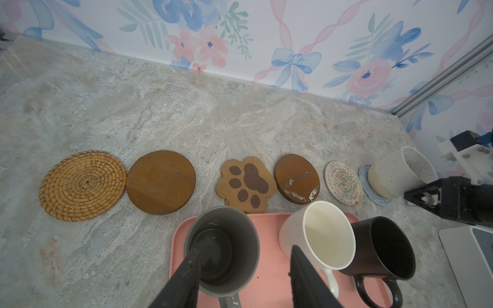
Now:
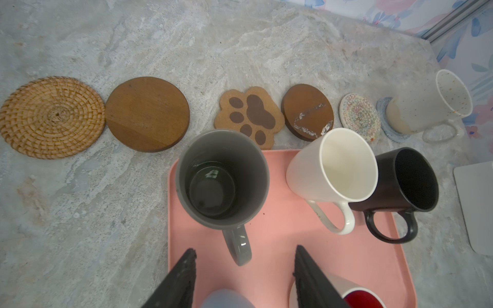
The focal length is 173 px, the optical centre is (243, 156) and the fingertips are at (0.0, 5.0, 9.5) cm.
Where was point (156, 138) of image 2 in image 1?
[165, 203]
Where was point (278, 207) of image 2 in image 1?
[271, 270]
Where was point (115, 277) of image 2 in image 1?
out of view
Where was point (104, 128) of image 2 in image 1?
[123, 193]
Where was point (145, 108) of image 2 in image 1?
[159, 176]
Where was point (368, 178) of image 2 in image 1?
[347, 246]
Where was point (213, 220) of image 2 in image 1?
[210, 286]
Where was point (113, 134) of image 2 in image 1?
[130, 198]
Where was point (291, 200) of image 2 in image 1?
[284, 263]
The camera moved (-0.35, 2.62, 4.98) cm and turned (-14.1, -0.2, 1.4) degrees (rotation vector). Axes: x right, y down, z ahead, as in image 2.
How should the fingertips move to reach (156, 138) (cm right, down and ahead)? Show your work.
Same point in image 1: (165, 203)
Lens distortion: small, but non-square pixels can throw off triangulation
Depth ≈ 23.6 cm
Right of the camera ≈ -11.9 cm
Down from the camera ≈ -2.3 cm
Offset = (right, down, depth) − fingertips = (-11.9, -2.3, 23.6) − (0.0, 5.0, 9.5) = (-11.9, -7.3, 14.1) cm
Between the fingers? no
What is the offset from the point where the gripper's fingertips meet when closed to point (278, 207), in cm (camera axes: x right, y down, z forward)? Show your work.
Same point in image 1: (271, 270)
Lens distortion: small, but non-square pixels can throw off triangulation
Depth ≈ 26.6 cm
Right of the camera ≈ 5.4 cm
Down from the camera ≈ 7.4 cm
Offset = (right, down, depth) − fingertips = (5.4, 7.4, 26.6) − (0.0, 5.0, 9.5) = (5.4, 2.4, 17.1) cm
Between the fingers? no
